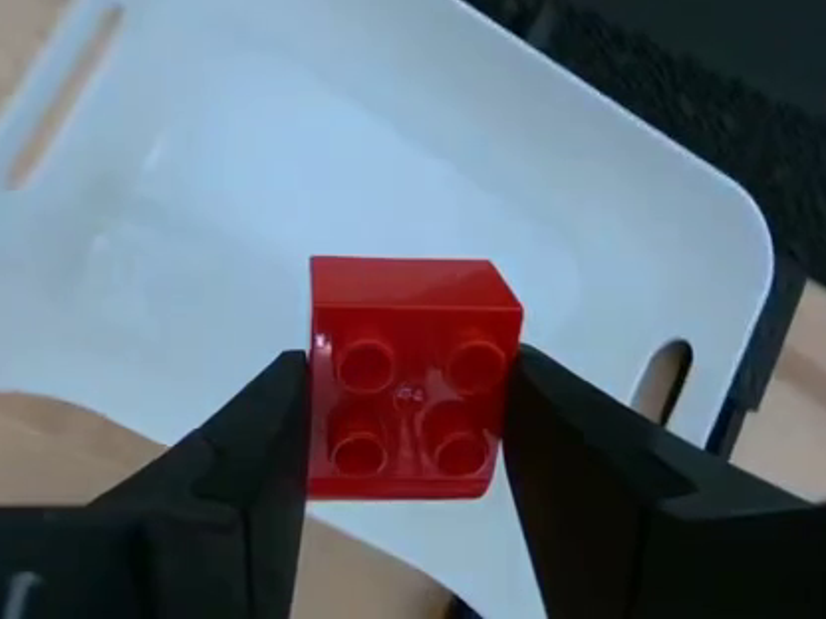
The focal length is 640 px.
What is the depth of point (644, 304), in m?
0.200
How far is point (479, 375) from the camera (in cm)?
9.5
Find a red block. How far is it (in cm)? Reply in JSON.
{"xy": [415, 318], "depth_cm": 9.4}
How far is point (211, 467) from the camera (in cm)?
6.5
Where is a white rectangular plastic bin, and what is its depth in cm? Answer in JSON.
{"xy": [314, 116], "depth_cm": 22.8}
